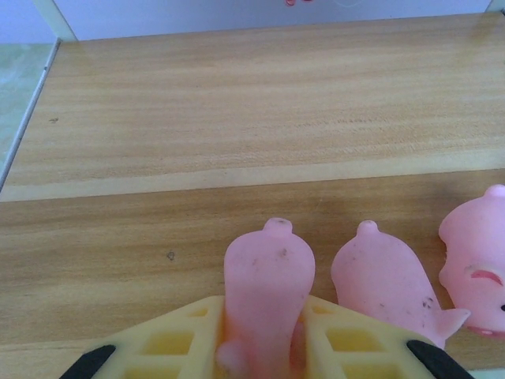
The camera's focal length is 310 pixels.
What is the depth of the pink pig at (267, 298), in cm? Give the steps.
Real size ≈ 2.1 cm
Edge pixels: (225, 295), (304, 301)
Apparent size = √((304 − 225)² + (301 − 295)²) = 79 px
Depth = focal length × real size ÷ apparent size = 310 × 2.1 ÷ 79 = 8.2 cm
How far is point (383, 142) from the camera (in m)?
0.15
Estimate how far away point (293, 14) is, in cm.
19.5
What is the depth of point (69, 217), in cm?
13.6
